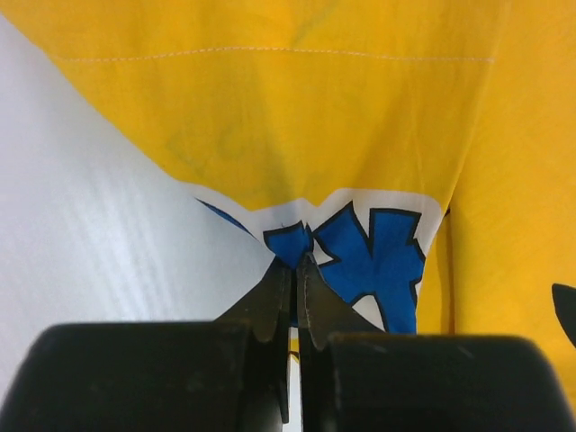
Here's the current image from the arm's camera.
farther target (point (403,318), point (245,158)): point (403,318)
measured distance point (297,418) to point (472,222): 12.1 cm
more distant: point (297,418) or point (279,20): point (297,418)
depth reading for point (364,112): 13.5 cm
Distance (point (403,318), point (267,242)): 6.9 cm
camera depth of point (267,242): 13.7 cm
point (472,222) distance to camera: 14.6 cm
